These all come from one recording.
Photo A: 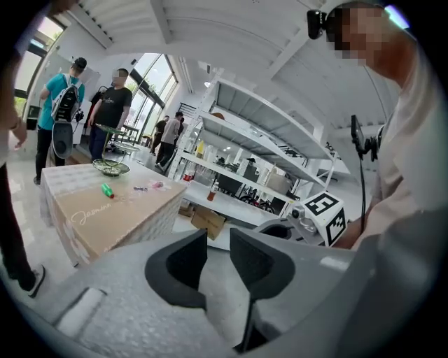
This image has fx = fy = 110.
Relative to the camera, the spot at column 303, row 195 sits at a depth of 1.67 m.
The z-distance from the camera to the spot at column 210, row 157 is 1.08 m.
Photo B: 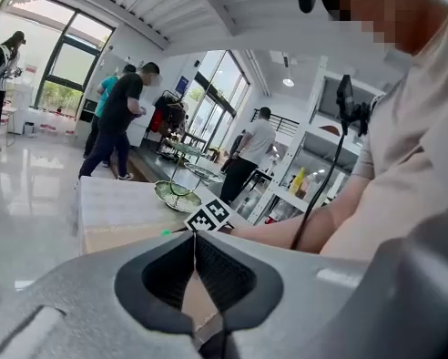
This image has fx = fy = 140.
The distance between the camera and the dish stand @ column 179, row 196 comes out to 0.62 m.
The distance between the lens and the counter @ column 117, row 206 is 0.38 m.
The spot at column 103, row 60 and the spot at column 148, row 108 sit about 1.32 m from each other.
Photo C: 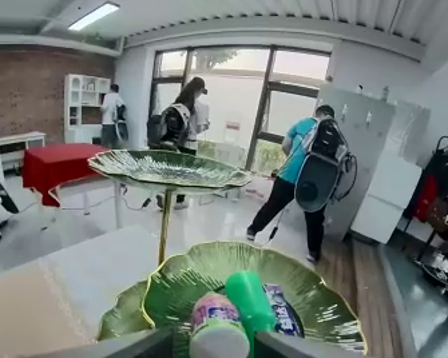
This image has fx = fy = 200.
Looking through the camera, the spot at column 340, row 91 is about 2.30 m away.
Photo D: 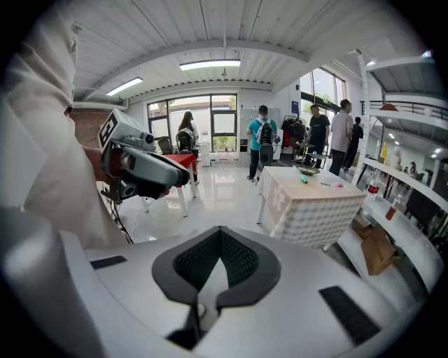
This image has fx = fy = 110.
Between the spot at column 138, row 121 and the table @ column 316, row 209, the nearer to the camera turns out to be the table @ column 316, row 209.
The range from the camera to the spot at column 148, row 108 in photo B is 2.39 m.
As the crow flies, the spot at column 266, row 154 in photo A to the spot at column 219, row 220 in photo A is 1.06 m.
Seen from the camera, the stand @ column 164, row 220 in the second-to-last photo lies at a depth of 0.24 m.
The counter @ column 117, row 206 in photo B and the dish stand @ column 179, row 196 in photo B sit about 0.28 m from each other.
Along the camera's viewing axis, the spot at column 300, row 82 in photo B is 4.86 m out.
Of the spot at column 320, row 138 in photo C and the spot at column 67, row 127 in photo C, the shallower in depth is the spot at column 320, row 138 in photo C.
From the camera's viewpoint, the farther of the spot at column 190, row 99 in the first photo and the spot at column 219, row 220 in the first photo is the spot at column 190, row 99 in the first photo.
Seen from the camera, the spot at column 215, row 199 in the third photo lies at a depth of 3.18 m.
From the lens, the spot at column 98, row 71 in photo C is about 4.26 m away.
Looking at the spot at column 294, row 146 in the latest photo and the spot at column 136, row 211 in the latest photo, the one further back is the spot at column 294, row 146 in the latest photo.
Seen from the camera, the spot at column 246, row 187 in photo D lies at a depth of 2.26 m.
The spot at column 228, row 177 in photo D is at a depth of 2.79 m.
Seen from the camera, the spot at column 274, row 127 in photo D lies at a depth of 2.20 m.
